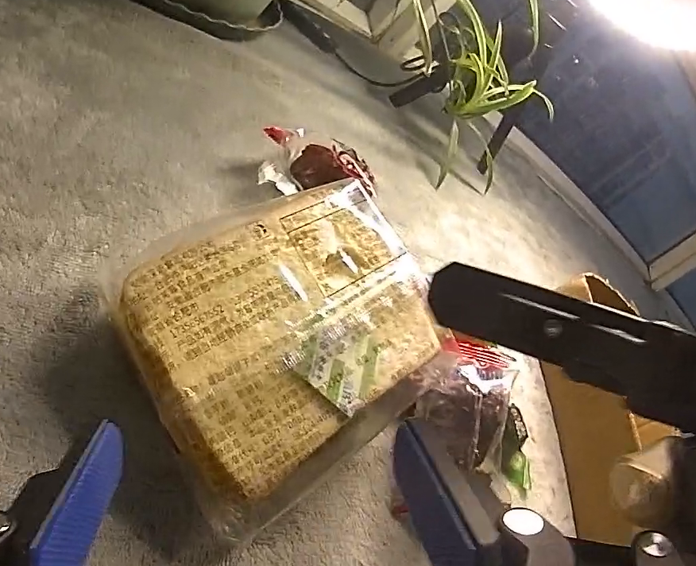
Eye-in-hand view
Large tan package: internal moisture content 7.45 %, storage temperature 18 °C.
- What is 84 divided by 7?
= 12
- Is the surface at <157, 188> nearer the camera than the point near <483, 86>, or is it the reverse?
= surface at <157, 188>
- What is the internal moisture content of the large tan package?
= 7.45 %
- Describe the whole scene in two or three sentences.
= A large clear-wrapped package with a tan, text-covered surface lies on a grey, fabric-like surface, with smaller plastic-wrapped items around it. Gripper parts with blue pads reach in from the bottom, and another black mechanical part comes in from the right. Behind them are a plant with long green leaves, a bright light and dark window-like panels.
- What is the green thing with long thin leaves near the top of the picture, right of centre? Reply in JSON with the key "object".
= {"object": "plant"}
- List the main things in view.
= Wrapped packages, plant, gripper, cardboard, bright light
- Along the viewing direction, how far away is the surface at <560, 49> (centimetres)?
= 57.3
